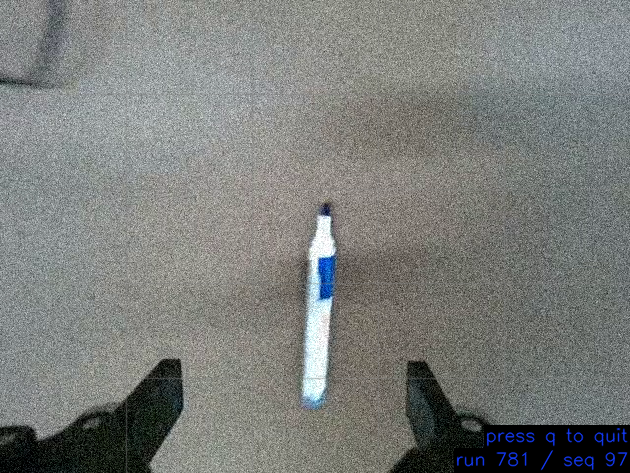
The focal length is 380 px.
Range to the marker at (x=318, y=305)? Looks like 23.9 cm.
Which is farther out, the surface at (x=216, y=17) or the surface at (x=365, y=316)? That would be the surface at (x=365, y=316).
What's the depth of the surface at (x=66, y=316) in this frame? The surface at (x=66, y=316) sits about 26.2 cm away.
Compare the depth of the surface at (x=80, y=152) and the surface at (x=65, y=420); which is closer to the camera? It's the surface at (x=80, y=152).
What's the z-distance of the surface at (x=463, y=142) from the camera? The camera is 21.6 cm from the surface at (x=463, y=142).
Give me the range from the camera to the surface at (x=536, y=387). The surface at (x=536, y=387) sits about 26.4 cm away.
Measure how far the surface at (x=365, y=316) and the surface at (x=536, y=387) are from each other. About 13.2 cm.
